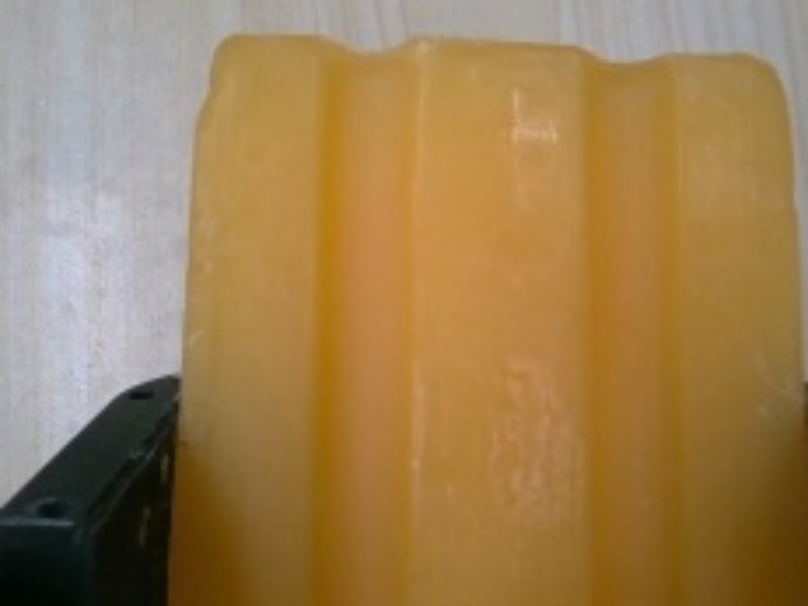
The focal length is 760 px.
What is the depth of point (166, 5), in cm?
18.1
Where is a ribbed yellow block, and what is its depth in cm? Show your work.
Position in the image: (491, 593)
Opposite edges: (183, 409), (802, 409)
Size in the image = 802 - 183 = 619 px
Physical size ≈ 6.7 cm
Depth = focal length * physical size / size in the image = 760 * 6.7 / 619 = 8.2 cm
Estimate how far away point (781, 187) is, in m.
0.085
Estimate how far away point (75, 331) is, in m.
0.171
